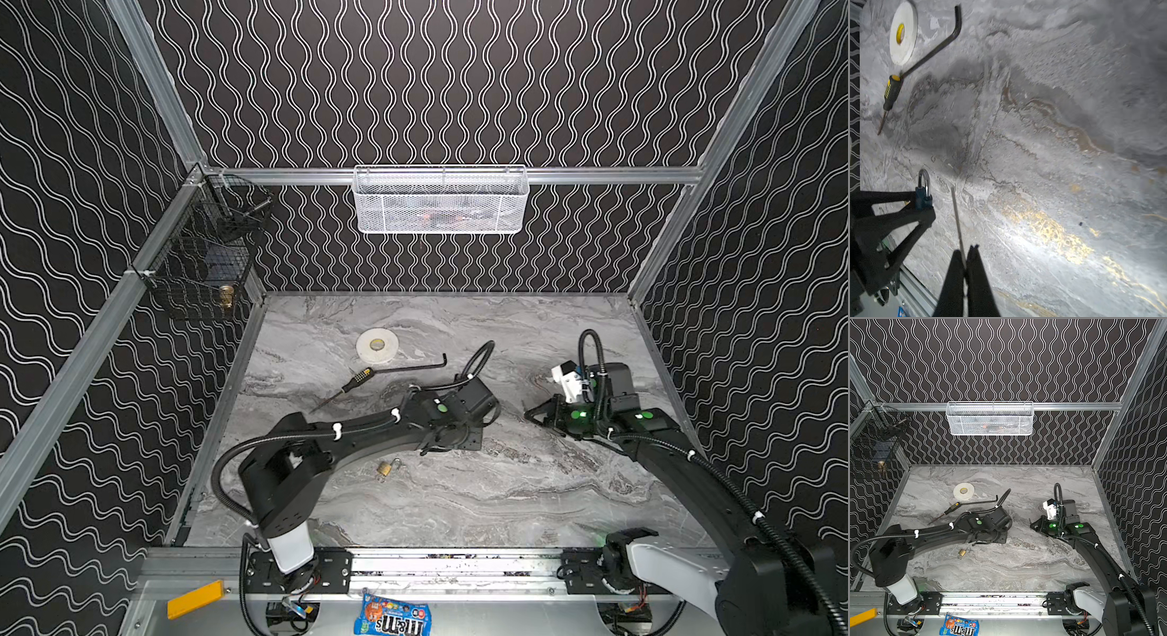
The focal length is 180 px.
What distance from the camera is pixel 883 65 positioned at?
1.423 ft

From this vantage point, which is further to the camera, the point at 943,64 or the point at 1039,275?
the point at 943,64

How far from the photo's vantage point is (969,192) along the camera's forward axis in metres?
0.274

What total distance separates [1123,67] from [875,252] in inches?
10.18

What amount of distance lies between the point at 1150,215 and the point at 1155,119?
68 millimetres

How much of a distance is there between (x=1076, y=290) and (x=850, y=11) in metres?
0.958

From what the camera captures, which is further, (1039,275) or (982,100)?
(982,100)

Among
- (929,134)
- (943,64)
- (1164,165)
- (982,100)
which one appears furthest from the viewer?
(929,134)

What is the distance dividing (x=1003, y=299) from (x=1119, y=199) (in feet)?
0.600

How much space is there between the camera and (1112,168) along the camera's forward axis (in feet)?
0.601

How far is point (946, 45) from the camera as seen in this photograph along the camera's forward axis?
29.0 centimetres

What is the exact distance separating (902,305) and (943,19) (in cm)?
57.6

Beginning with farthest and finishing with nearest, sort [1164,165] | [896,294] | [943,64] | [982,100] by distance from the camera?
[896,294], [943,64], [982,100], [1164,165]

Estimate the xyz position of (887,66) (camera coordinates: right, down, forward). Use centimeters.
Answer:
(-31.9, -22.9, 42.1)

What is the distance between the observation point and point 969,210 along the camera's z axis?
0.275 m

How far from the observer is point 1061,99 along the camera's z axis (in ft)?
0.662

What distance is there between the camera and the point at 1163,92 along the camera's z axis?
166mm

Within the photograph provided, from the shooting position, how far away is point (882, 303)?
440 mm

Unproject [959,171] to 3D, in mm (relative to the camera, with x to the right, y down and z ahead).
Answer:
(-81, 19, 285)

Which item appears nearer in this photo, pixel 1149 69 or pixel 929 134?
pixel 1149 69

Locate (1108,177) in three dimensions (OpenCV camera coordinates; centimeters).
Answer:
(8.3, 1.6, 18.5)

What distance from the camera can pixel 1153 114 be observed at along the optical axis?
0.169m

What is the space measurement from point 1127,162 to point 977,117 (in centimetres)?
17.3
